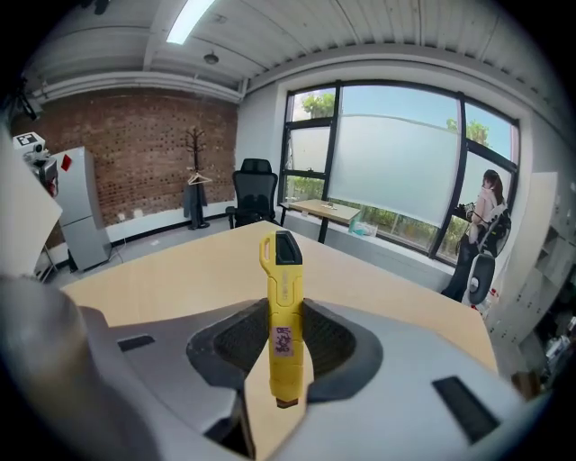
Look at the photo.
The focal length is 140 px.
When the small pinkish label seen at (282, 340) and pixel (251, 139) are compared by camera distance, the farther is pixel (251, 139).
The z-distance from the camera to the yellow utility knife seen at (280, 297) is 0.10 m.
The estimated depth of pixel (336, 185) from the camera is 2.00 m.
